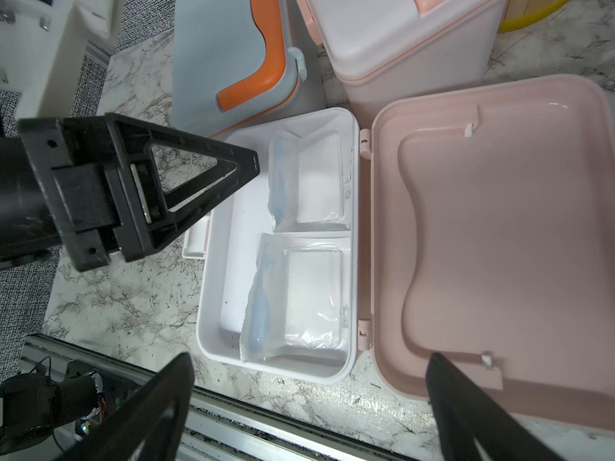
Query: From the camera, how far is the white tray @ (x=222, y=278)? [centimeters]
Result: 28.0 centimeters
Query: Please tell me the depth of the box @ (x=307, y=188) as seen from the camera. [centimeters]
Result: 25.7 centimeters
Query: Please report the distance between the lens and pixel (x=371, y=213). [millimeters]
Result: 210 millimeters
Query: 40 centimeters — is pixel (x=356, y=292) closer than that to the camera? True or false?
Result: true
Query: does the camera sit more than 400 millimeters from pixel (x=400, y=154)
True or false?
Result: false
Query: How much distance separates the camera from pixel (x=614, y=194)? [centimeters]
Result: 16.9 centimeters
